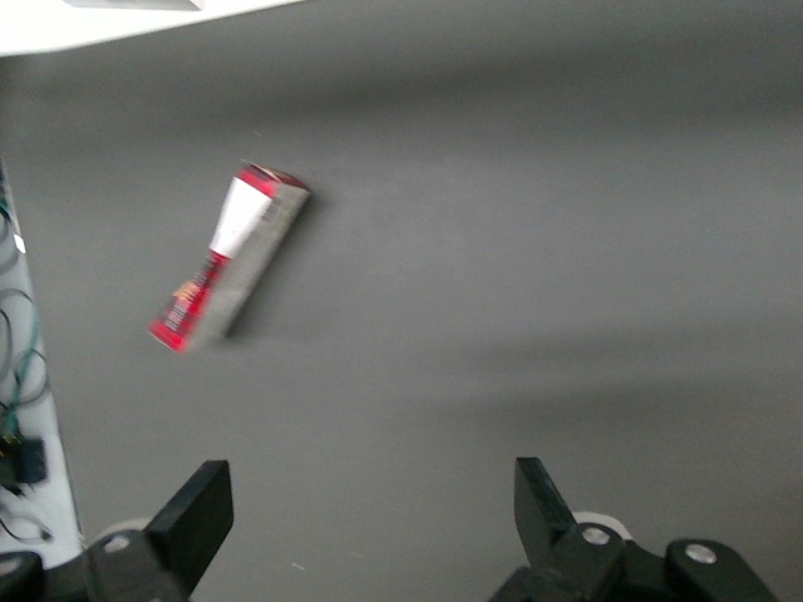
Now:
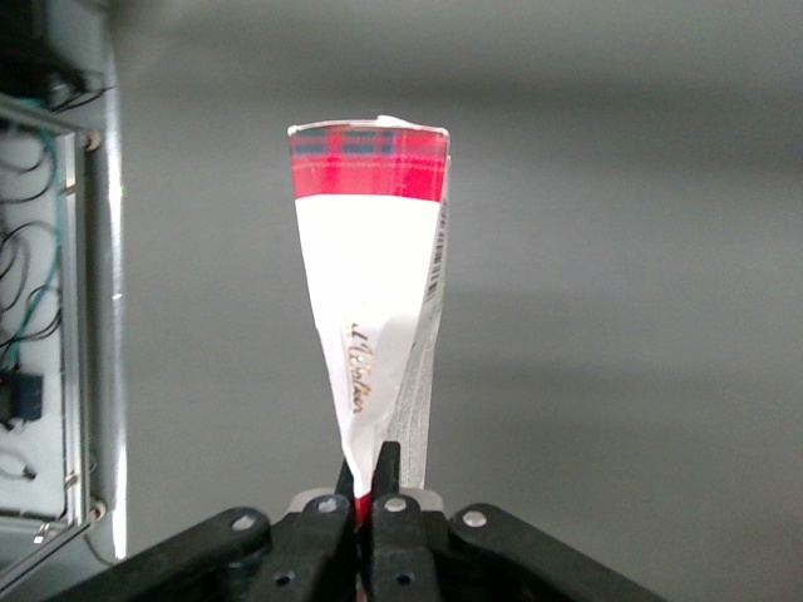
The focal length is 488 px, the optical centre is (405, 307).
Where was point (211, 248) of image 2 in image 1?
[121, 301]
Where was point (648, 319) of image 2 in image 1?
[572, 304]
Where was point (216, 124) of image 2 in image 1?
[104, 175]
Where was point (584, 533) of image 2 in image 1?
hidden
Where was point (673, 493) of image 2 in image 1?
[631, 485]
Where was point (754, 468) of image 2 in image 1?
[713, 447]
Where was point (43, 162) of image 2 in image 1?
[8, 230]
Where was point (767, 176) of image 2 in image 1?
[671, 133]
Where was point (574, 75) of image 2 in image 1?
[449, 62]
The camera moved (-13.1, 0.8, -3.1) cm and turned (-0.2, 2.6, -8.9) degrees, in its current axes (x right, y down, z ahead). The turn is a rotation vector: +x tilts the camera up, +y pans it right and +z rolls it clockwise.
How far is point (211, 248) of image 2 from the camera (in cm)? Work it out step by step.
Same point in image 1: (121, 301)
Lens distortion: small
Corrected for the turn = (121, 301) rotated by (0.2, -2.6, 8.9) degrees = (95, 252)
Parallax in x = 95 - 211 = -116 px
Pixels from centre = 95 - 405 = -310 px
Depth = (focal length × move right - pixels from centre × move ahead) / parallax = (488 × (-13.1) - (-310) × (-3.1)) / (-116) = (-6392.8 - 961) / (-116) = -7353.8 / (-116) = 63.4 cm
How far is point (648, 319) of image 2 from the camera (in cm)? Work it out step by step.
Same point in image 1: (572, 304)
Lens distortion: small
Corrected for the turn = (572, 304) rotated by (0.2, -2.6, 8.9) degrees = (546, 326)
Parallax in x = 546 - 648 = -102 px
Pixels from centre = 546 - 405 = 141 px
Depth = (focal length × move right - pixels from centre × move ahead) / parallax = (488 × (-13.1) - 141 × (-3.1)) / (-102) = (-6392.8 - (-437.1)) / (-102) = -5955.7 / (-102) = 58.4 cm
